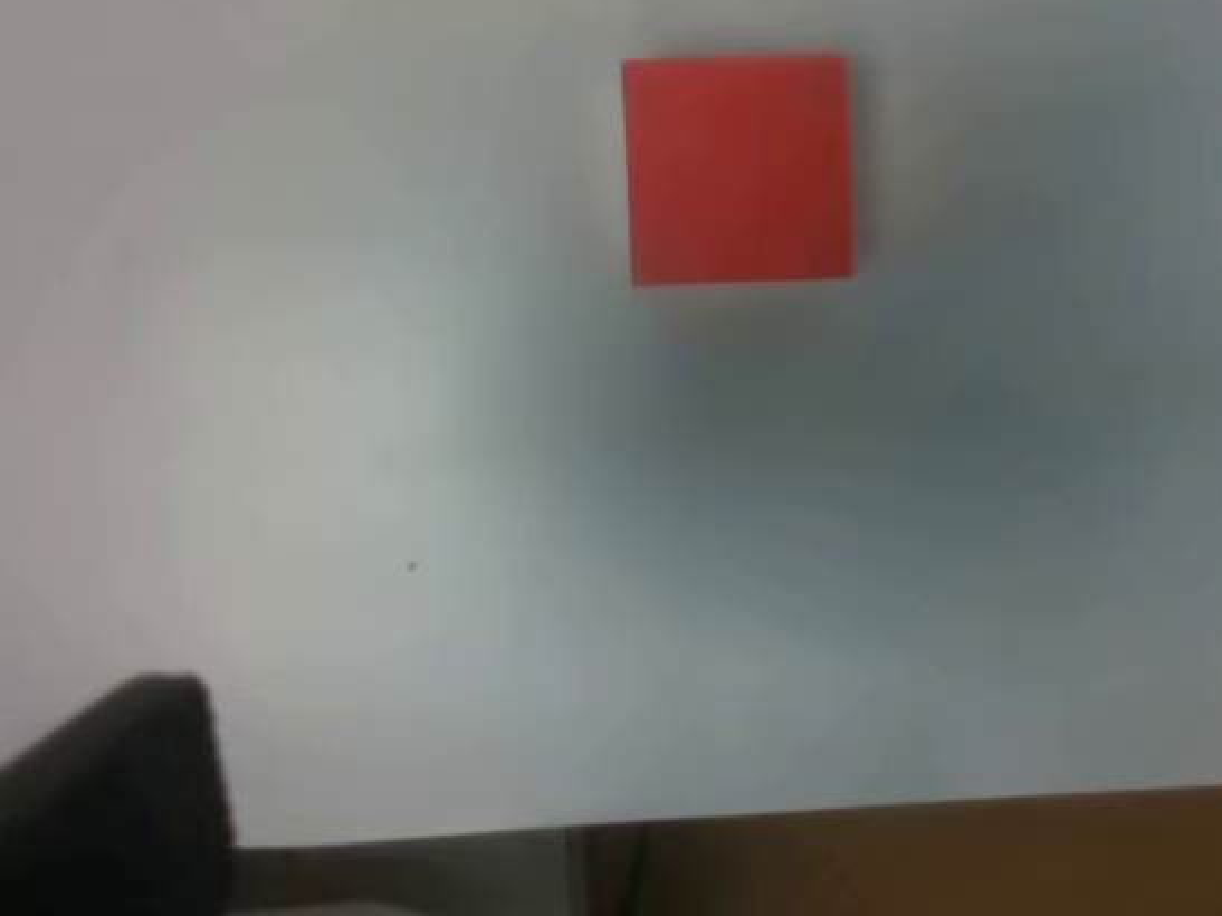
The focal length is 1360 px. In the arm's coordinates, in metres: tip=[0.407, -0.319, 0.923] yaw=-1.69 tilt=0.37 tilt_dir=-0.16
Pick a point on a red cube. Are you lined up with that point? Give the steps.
Red cube: at (738, 139)
Going straight down, the gripper lands at: (692, 504)
Error right in the picture: about 0.006 m
Error up in the picture: about 0.068 m
Picture right, in the arm's axes = (cos(yaw), sin(yaw)) = (cos(-1.69), sin(-1.69)) = (-0.119, -0.993)
Picture up, in the arm's axes = (-sin(yaw), cos(yaw)) = (0.993, -0.119)
Move = error right * picture right + error up * picture up = 0.006 * (-0.119, -0.993) + 0.068 * (0.993, -0.119) = (0.067, -0.014) m
Goal = tip + move = (0.407, -0.319) + (0.067, -0.014) = (0.474, -0.333) m
Distance to move = sqrt(0.067^2 + (-0.014)^2) = 0.068 m
Lined up (within 0.02 m)? 0.068 >= 0.02, so no
